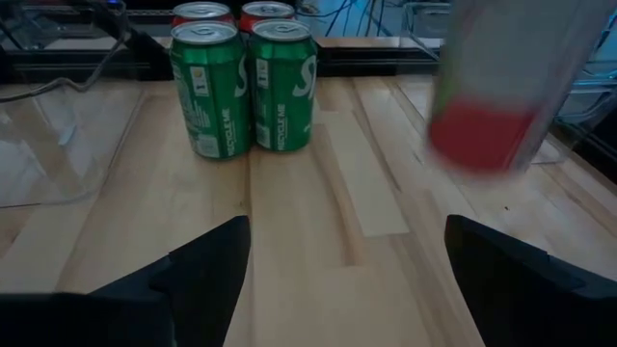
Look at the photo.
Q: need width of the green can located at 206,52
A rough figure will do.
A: It measures about 0.06 m.
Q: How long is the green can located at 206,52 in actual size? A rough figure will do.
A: 0.12 m.
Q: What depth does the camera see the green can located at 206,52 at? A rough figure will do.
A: About 0.25 m from the camera.
